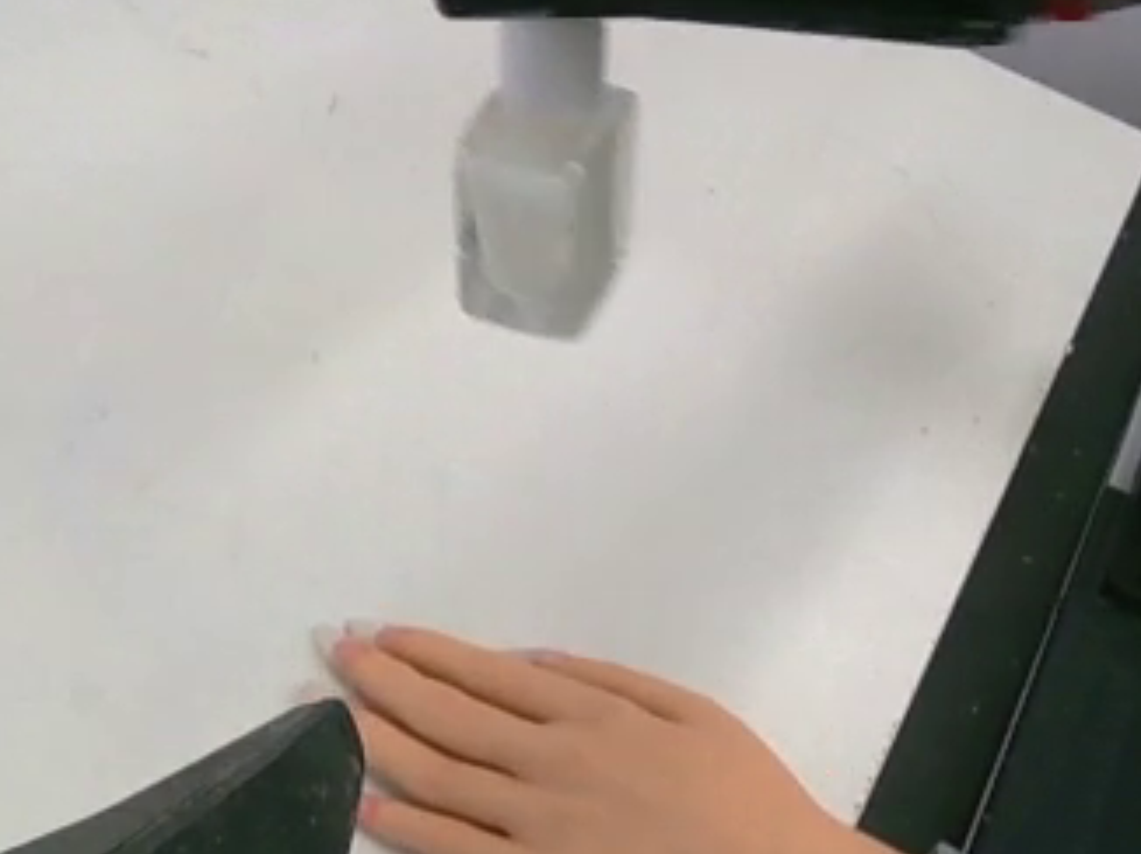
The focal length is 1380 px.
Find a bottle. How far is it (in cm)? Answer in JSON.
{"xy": [547, 134], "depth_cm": 20.8}
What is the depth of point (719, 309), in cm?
59.3
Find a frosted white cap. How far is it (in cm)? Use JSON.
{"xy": [547, 54], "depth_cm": 20.1}
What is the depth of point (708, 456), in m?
0.538
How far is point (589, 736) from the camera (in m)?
0.409
